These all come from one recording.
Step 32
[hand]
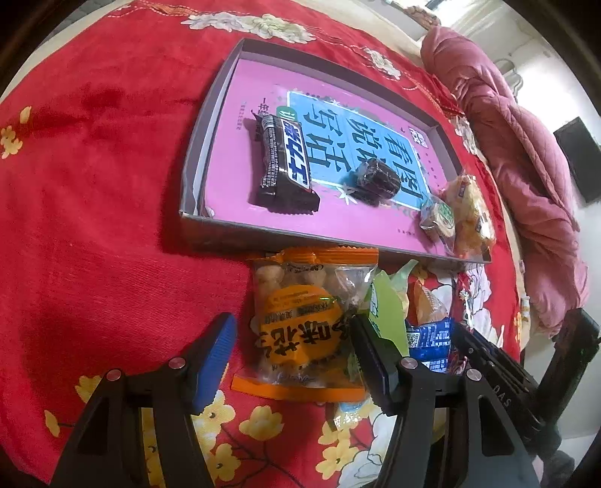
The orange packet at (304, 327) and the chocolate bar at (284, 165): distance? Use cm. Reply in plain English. Measured point to point, the orange packet at (304, 327) and the chocolate bar at (284, 165) are 9.4 cm apart.
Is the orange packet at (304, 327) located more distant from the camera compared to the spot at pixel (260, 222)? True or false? false
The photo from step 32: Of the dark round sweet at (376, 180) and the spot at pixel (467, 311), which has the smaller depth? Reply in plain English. Of the dark round sweet at (376, 180) and the spot at pixel (467, 311), nearest the camera position is the dark round sweet at (376, 180).
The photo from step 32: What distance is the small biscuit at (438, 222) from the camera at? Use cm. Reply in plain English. The distance between the lens and the small biscuit at (438, 222) is 17.9 cm.
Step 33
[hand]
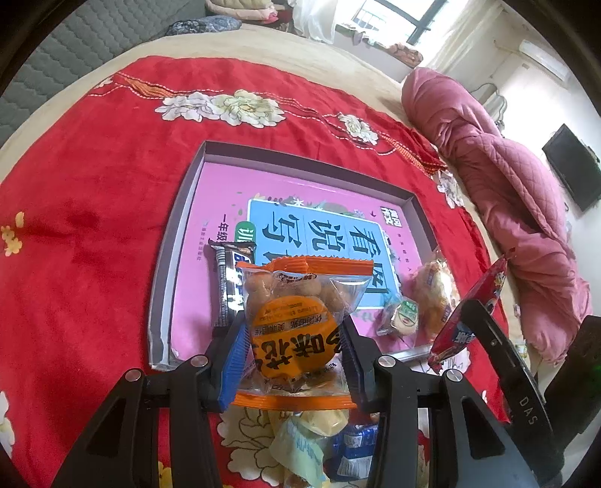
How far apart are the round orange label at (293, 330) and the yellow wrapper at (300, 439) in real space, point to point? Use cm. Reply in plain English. The vector from the round orange label at (293, 330) to the yellow wrapper at (300, 439) has a length of 9.1 cm.
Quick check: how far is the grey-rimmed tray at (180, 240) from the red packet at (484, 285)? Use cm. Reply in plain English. Measured in 3D, the distance from the grey-rimmed tray at (180, 240) to the red packet at (484, 285) is 24.7 cm.
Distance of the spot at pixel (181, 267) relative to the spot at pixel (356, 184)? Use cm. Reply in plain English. Between the spot at pixel (356, 184) and the spot at pixel (181, 267), the distance is 23.8 cm.
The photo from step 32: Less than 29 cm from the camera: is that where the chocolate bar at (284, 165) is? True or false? true
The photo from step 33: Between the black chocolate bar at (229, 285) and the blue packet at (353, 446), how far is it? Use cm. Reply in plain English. distance from the blue packet at (353, 446) to the black chocolate bar at (229, 285) is roughly 15.8 cm
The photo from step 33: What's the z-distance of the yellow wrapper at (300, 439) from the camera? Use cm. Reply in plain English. The range from the camera to the yellow wrapper at (300, 439) is 11.8 cm.
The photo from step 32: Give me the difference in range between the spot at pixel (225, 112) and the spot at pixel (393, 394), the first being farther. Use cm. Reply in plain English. Along the viewing axis, the spot at pixel (225, 112) lies beyond the spot at pixel (393, 394) by 8.6 cm.
